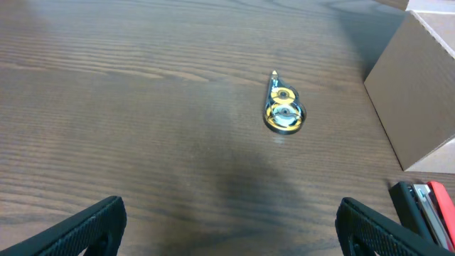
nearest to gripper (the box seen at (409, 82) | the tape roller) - the tape roller
